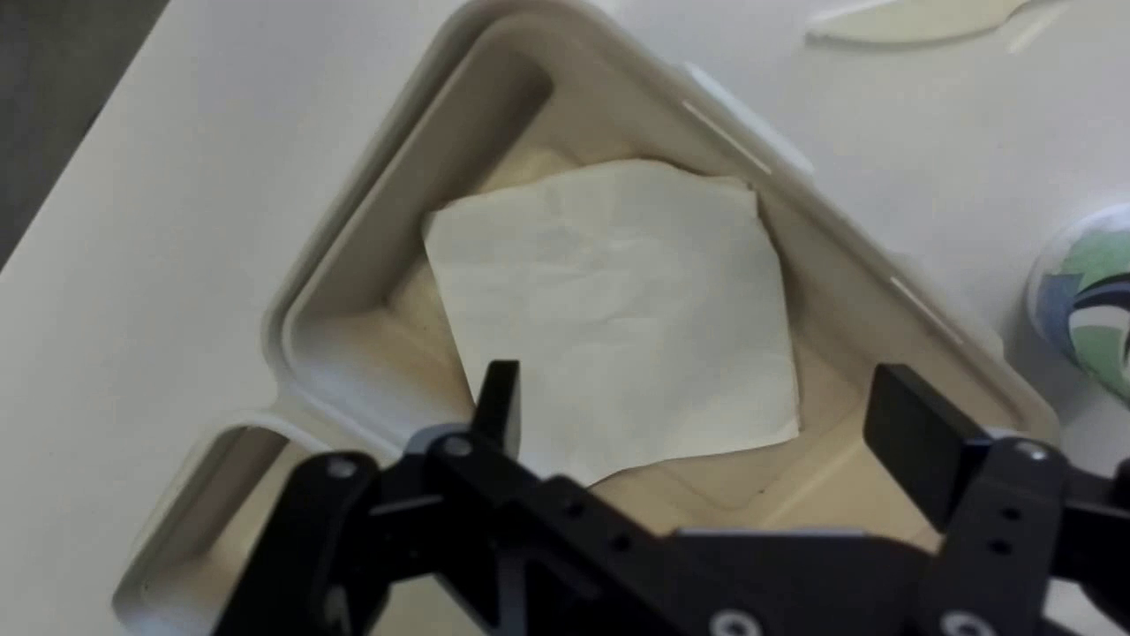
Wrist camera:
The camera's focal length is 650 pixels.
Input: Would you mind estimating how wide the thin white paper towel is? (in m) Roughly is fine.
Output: 0.12
